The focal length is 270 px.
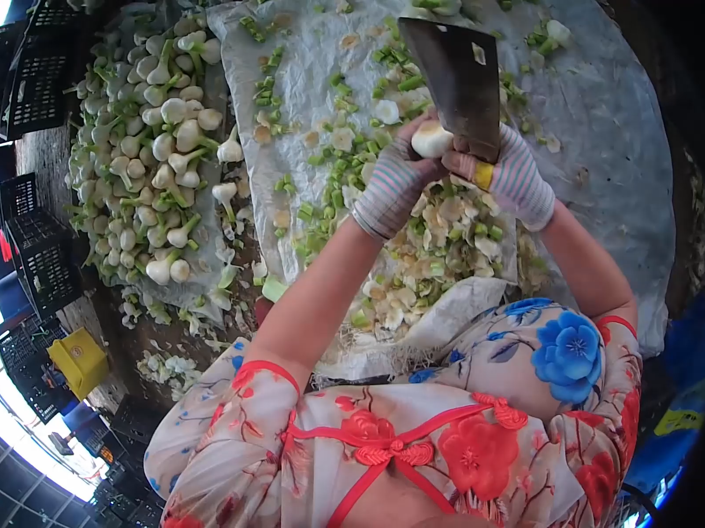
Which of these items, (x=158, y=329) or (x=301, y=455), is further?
(x=158, y=329)

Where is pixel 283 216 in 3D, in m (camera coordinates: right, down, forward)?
(-0.131, -0.092, 0.504)

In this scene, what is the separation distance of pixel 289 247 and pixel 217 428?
381 millimetres

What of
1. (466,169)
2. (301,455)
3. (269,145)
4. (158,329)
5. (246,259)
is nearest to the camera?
(301,455)

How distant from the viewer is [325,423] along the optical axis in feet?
0.622

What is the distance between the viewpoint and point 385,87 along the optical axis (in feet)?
1.245

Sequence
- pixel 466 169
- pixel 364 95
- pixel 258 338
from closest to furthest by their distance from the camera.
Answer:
1. pixel 466 169
2. pixel 258 338
3. pixel 364 95

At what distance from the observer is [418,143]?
0.792ft

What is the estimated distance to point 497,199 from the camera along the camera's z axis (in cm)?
21.3

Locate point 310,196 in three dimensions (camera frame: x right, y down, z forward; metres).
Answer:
(-0.074, -0.124, 0.479)

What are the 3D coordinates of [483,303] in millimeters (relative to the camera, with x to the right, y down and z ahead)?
(230, 67, 431)

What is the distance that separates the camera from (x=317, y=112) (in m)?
0.424

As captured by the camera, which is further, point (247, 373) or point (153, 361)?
point (153, 361)

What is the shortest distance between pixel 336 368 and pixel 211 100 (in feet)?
1.943

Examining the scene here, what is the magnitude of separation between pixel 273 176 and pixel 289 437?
1.426 feet

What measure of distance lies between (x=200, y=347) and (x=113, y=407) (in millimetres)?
1529

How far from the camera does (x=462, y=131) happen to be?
0.196 metres

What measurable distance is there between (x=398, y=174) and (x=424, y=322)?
25.8 centimetres

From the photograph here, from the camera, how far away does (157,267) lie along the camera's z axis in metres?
0.522

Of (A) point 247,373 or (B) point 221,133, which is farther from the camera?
(B) point 221,133

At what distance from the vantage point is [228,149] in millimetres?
428

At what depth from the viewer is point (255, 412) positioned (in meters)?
0.195

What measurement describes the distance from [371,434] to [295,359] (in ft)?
0.399
